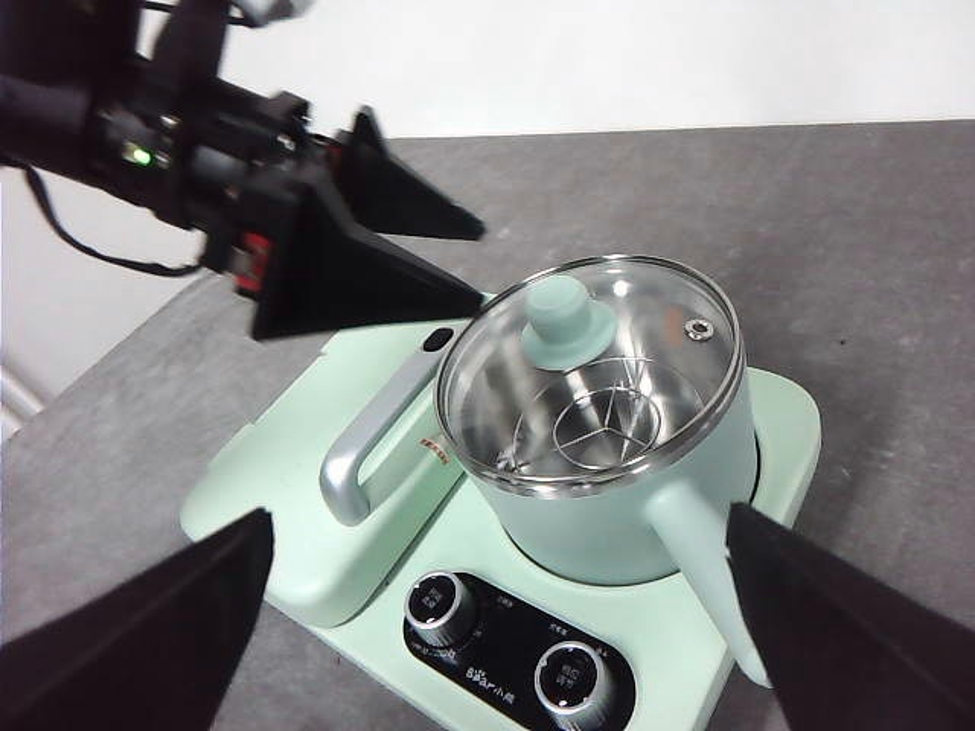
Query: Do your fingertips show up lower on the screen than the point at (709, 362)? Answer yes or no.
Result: Yes.
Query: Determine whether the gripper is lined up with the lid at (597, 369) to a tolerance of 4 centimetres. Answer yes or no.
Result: No
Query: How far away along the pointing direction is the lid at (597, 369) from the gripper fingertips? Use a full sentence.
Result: The gripper's remaining advance to be level with the lid at (597, 369) is 0.218 metres.
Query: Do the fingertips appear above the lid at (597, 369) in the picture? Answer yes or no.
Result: No.
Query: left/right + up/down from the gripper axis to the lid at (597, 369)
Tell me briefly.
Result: Go 0.049 metres to the right and 0.056 metres down.
